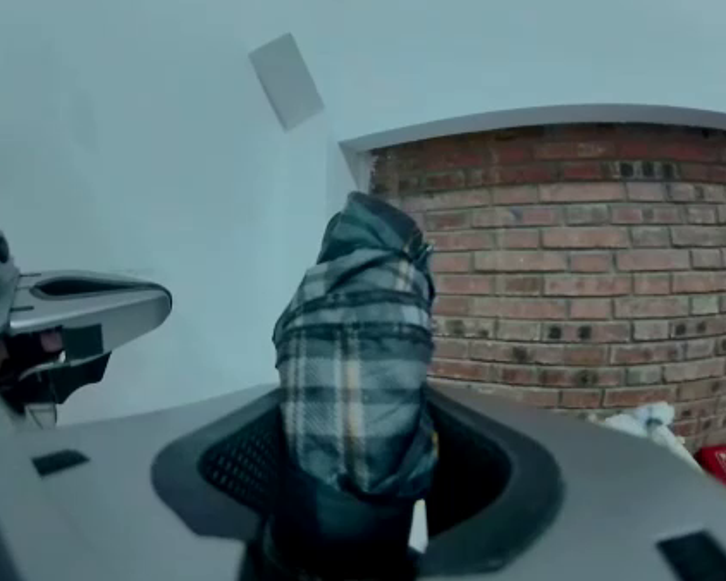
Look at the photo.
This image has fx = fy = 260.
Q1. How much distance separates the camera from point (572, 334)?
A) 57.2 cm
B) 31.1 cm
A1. A

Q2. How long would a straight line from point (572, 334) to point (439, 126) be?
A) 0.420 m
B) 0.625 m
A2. B

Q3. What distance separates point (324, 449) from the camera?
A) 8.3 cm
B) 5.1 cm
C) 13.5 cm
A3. A

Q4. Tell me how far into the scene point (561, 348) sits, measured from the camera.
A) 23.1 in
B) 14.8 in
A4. A

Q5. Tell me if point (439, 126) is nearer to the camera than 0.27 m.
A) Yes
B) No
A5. B

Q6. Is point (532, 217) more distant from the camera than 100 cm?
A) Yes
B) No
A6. B

